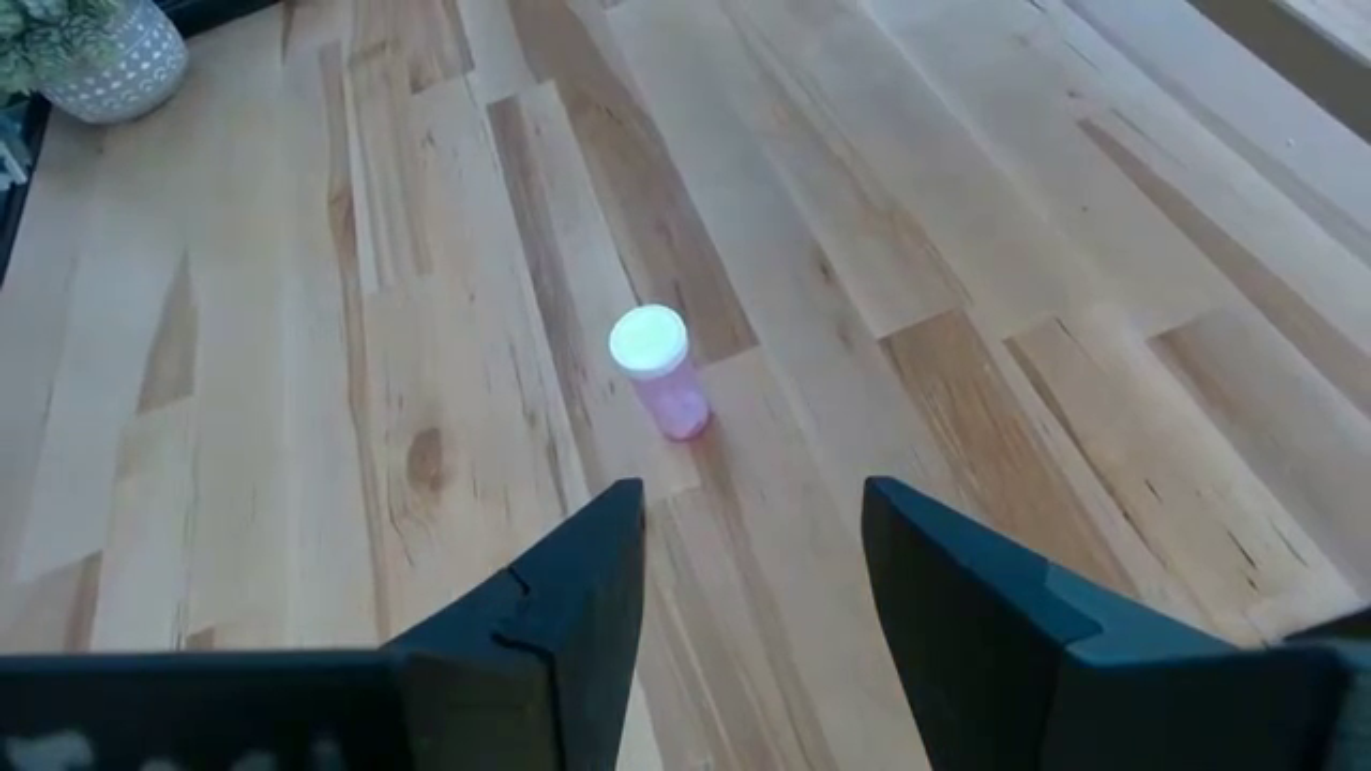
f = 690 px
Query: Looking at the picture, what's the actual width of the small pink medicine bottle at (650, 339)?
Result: 0.022 metres
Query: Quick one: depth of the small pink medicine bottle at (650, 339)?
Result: 0.235 metres
